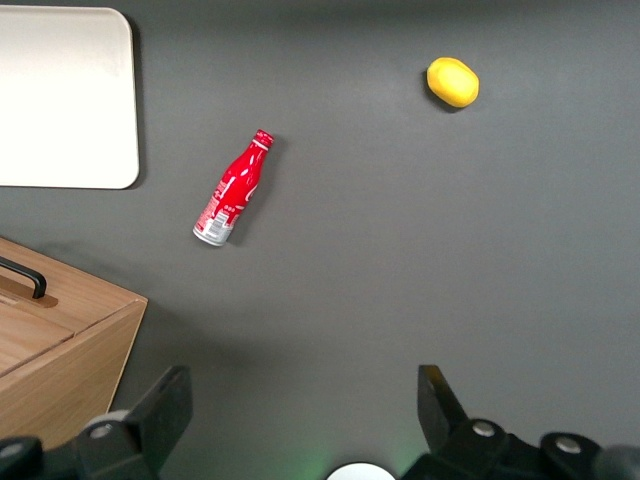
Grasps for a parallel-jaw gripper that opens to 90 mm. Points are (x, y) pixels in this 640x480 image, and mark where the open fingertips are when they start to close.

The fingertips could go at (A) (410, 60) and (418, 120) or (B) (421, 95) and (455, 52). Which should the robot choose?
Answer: B

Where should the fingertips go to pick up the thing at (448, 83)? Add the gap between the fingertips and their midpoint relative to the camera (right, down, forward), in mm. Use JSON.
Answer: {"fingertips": [[431, 104], [469, 64]], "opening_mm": 79, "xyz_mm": [188, -233, 573]}

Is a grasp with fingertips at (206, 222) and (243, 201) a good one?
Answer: No

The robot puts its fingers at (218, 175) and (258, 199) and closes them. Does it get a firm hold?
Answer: Yes

